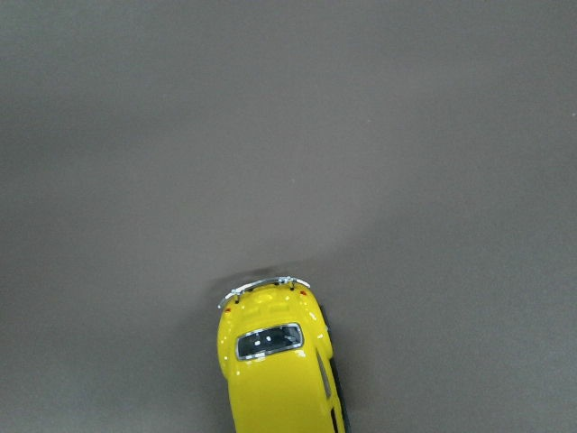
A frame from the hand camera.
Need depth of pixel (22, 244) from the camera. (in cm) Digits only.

20.8

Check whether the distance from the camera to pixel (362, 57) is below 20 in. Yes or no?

Yes

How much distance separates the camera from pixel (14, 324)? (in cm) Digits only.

20.2

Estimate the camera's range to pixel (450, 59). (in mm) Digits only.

208

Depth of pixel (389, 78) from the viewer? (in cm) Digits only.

20.9

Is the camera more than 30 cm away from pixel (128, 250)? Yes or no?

No

